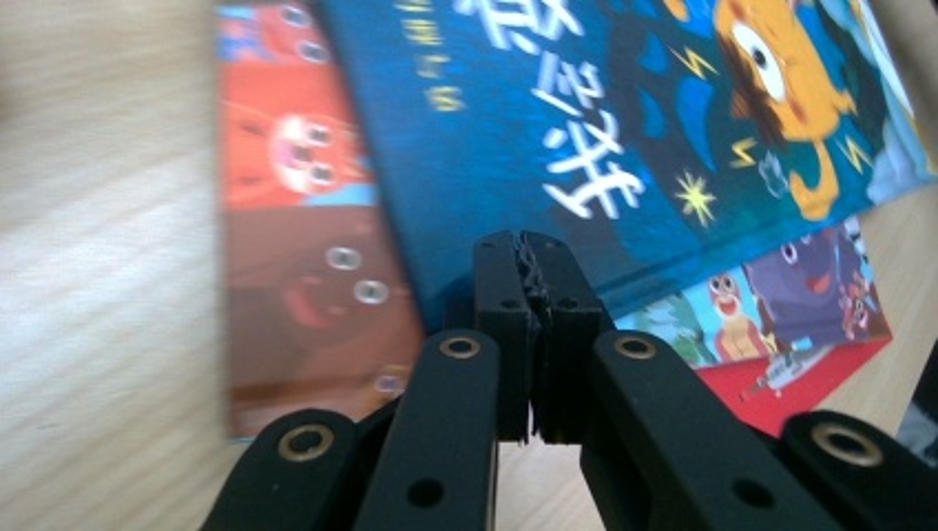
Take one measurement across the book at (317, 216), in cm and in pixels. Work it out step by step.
Actual span ~ 3.4 cm
Edge pixels: (223, 221), (382, 214)
Span in the image = sqrt((382 - 223)**2 + (221 - 214)**2) = 159 px
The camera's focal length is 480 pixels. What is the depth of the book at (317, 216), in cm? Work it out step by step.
Distance = focal length * actual span / span in the image = 480 * 3.4 / 159 = 10.3 cm
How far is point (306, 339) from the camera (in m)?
0.10
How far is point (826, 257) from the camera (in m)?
0.21
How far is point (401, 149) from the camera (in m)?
0.11
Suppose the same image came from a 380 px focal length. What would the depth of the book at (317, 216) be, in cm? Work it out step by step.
Distance = focal length * actual span / span in the image = 380 * 3.4 / 159 = 8.1 cm
